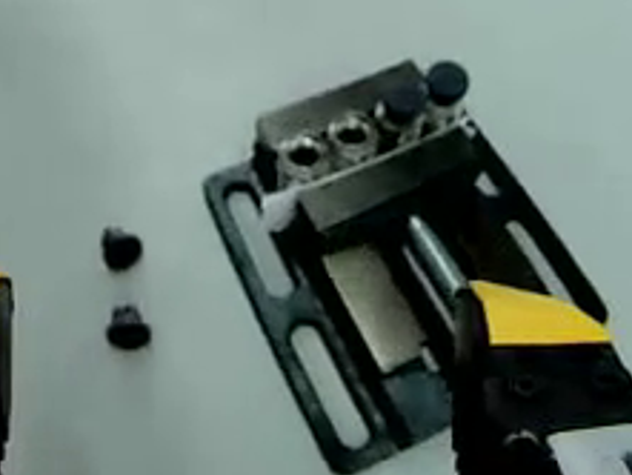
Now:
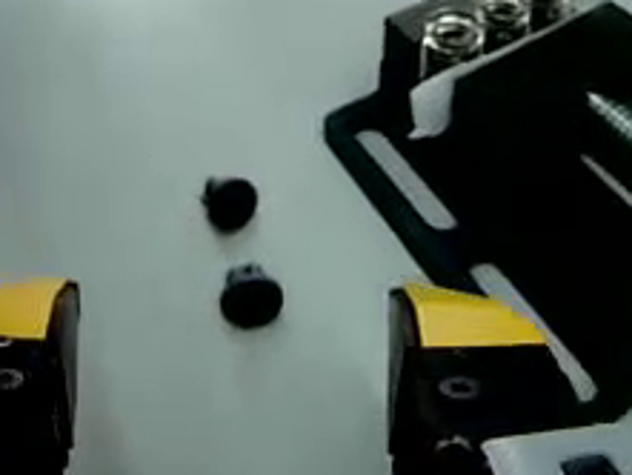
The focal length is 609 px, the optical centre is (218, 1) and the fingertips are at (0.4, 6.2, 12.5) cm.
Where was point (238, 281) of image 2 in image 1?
[118, 320]
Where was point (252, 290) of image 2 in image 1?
[127, 329]
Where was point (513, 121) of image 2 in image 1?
[345, 228]
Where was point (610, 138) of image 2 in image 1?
[421, 258]
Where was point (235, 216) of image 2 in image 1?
[124, 260]
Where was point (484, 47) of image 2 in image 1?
[329, 167]
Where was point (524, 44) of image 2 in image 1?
[365, 168]
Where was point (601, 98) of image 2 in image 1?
[421, 224]
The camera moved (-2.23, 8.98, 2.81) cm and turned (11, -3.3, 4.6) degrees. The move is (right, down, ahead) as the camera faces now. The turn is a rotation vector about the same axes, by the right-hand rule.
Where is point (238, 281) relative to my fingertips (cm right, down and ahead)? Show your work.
In image 1: (118, 320)
Lens distortion: too large to triangulate
Depth ~ 16.5 cm
Right of the camera ~ 0.6 cm
Down from the camera ~ 8.2 cm
From the fingertips = (right, down, depth) - fingertips = (0.6, 8.2, 16.5) - (0.4, 6.2, 12.5) = (0.2, 2.0, 4.0) cm
Would closing now pinch that exact spot? no
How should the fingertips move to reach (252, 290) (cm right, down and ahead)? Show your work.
In image 1: (127, 329)
Lens distortion: too large to triangulate
Depth ~ 16.3 cm
Right of the camera ~ 1.0 cm
Down from the camera ~ 8.4 cm
From the fingertips = (right, down, depth) - fingertips = (1.0, 8.4, 16.3) - (0.4, 6.2, 12.5) = (0.6, 2.2, 3.8) cm
Would closing now pinch that exact spot? no
